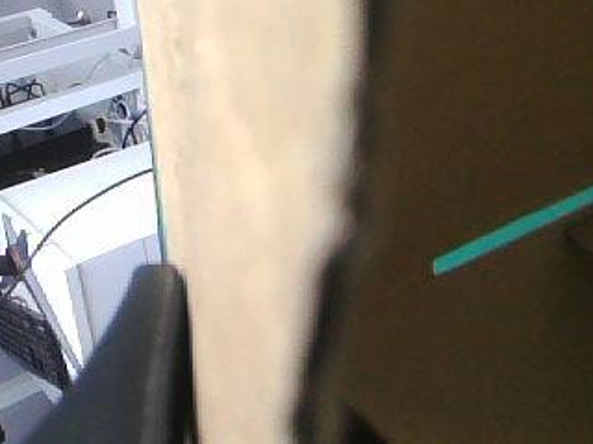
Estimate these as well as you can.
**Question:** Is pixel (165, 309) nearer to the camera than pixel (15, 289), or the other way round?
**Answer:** Pixel (165, 309).

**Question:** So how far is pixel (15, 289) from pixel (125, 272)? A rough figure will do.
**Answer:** About 31 centimeters.

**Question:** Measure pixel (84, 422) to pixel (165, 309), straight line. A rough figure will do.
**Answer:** About 2 centimeters.

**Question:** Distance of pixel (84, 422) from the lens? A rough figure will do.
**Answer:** About 8 centimeters.

